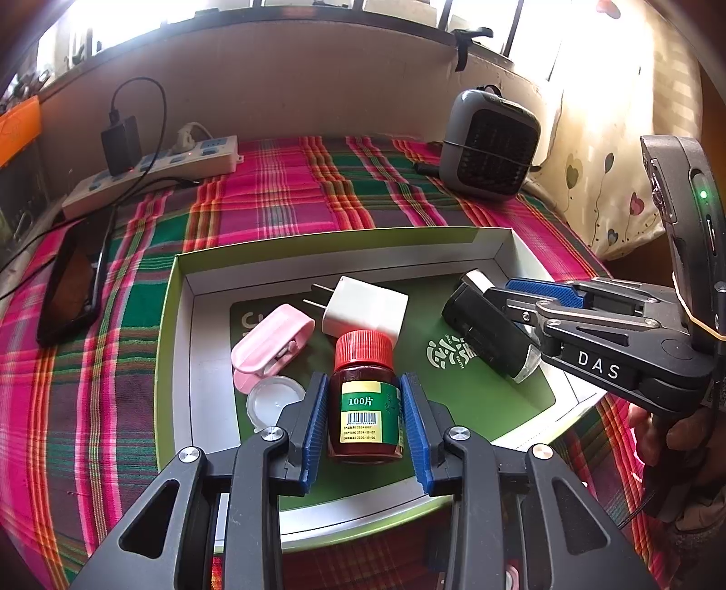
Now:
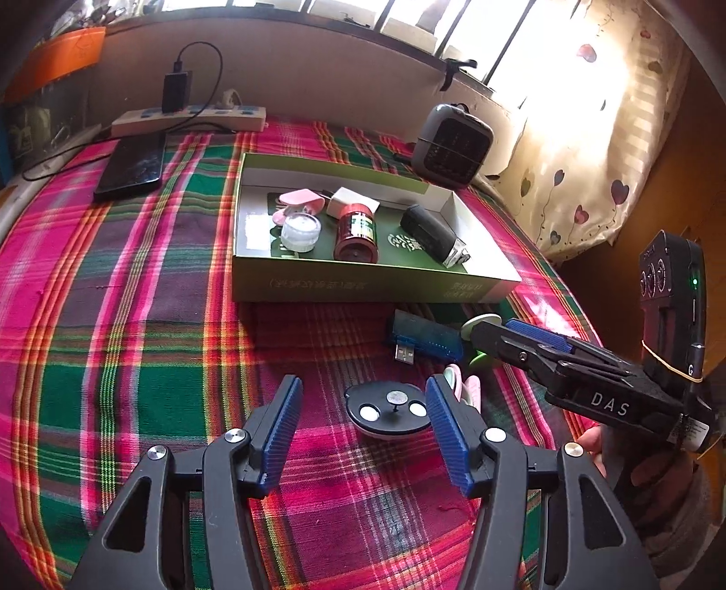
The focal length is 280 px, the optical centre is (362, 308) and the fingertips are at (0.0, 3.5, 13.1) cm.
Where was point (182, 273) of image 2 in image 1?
[141, 489]
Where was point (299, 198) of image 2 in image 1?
[268, 350]
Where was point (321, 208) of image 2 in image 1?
[312, 331]
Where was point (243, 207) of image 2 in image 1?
[196, 351]
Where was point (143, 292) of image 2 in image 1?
[110, 510]
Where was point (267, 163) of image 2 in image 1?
[221, 260]
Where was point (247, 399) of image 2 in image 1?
out of view
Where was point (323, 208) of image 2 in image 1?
[315, 331]
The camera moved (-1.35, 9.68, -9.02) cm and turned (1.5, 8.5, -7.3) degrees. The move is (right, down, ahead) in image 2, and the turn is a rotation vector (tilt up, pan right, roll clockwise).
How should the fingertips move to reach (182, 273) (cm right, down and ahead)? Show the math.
In image 1: (141, 489)
Lens distortion: too large to triangulate
Estimated depth ≈ 15.2 cm
Right of the camera ≈ -11.5 cm
Down from the camera ≈ -2.2 cm
From the fingertips = (right, down, depth) - fingertips = (-11.5, -2.2, 15.2) - (0.0, 3.5, 13.1) = (-11.5, -5.7, 2.1) cm
Between the fingers? no
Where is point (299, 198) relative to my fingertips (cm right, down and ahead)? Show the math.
In image 1: (268, 350)
Lens distortion: small
Without the rotation = (268, 350) rotated by (-1.5, -8.5, 7.3) degrees = (213, 345)
Disparity in y = 345 - 198 = 147 px
Pixels from centre = 345 - 308 = 37 px
Depth = (focal length × move down - pixels from centre × move ahead) / disparity = (280 × 9.68 - 37 × (-9.02)) / 147 = (2710.4 - (-333.74)) / 147 = 3044.14 / 147 = 20.7 cm
Right of the camera ≈ -5.0 cm
Down from the camera ≈ -8.8 cm
From the fingertips = (right, down, depth) - fingertips = (-5.0, -8.8, 20.7) - (0.0, 3.5, 13.1) = (-5.0, -12.3, 7.6) cm
Between the fingers? no
